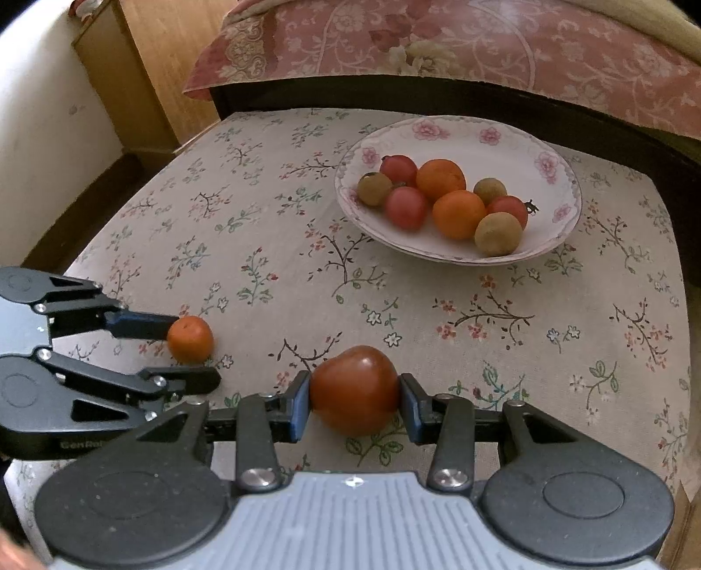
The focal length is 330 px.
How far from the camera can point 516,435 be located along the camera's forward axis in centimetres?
6.5

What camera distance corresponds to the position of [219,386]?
187mm

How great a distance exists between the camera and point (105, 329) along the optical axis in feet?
0.523

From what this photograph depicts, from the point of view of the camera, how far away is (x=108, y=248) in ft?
0.987

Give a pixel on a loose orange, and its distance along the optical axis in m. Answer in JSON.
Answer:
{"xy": [190, 339], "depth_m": 0.182}

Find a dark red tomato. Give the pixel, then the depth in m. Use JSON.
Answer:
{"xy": [355, 388], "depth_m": 0.124}

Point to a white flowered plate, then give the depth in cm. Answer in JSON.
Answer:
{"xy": [460, 126], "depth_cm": 26.9}

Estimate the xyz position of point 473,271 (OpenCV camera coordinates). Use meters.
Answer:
(0.080, -0.009, 0.204)

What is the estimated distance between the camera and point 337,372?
12.9cm

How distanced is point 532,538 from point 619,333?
185mm

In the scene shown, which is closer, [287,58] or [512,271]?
[512,271]

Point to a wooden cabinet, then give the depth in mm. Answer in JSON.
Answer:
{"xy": [144, 65], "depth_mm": 551}

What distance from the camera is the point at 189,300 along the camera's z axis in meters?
0.234

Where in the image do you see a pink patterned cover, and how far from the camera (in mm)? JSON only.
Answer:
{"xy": [482, 47], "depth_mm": 243}

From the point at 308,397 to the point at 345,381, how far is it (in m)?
0.018

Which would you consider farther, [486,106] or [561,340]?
[486,106]

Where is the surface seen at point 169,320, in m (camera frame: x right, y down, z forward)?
(-0.120, 0.022, 0.193)

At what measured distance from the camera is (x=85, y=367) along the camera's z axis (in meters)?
0.111

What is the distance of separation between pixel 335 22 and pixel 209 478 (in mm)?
429

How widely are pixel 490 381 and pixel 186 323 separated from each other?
184mm

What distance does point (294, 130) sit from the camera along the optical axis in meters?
0.370

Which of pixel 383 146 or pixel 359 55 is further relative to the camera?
pixel 359 55
